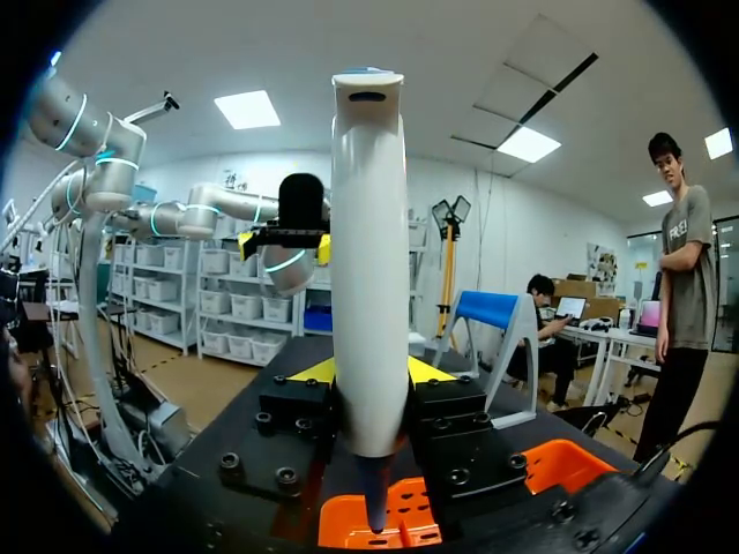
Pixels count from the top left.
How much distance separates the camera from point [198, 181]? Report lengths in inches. Approximately 104.1 inches
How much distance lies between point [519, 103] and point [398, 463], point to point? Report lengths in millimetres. Approximately 2471 millimetres
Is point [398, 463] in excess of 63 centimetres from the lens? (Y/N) N
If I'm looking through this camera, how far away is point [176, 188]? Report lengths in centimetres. Approximately 259.8 centimetres
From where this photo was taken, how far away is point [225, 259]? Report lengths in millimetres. Approximately 2136 millimetres
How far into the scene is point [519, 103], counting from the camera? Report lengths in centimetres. Approximately 148.6 centimetres
